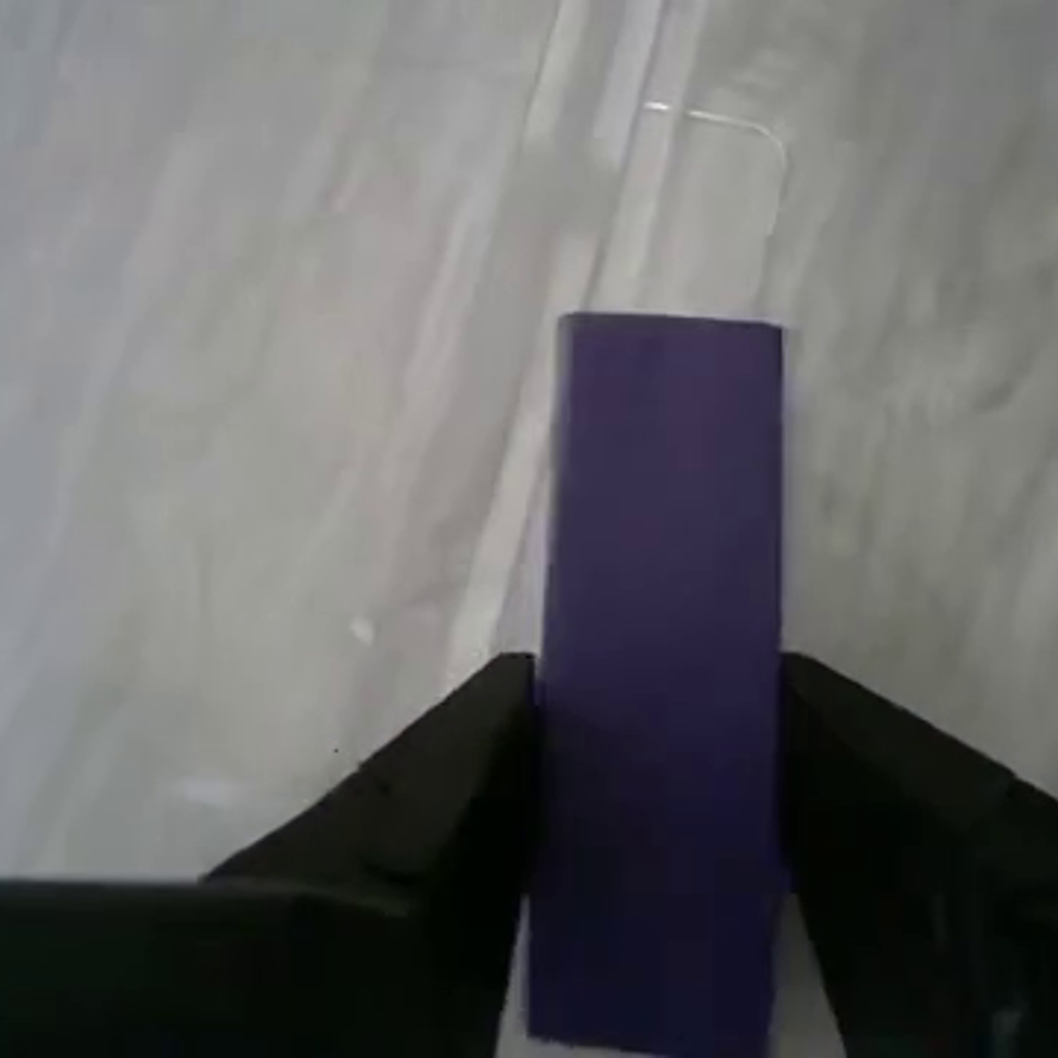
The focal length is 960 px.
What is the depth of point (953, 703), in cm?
10.8
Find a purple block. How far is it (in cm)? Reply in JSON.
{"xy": [659, 877], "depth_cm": 9.1}
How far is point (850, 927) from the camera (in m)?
0.08
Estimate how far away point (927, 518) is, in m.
0.11
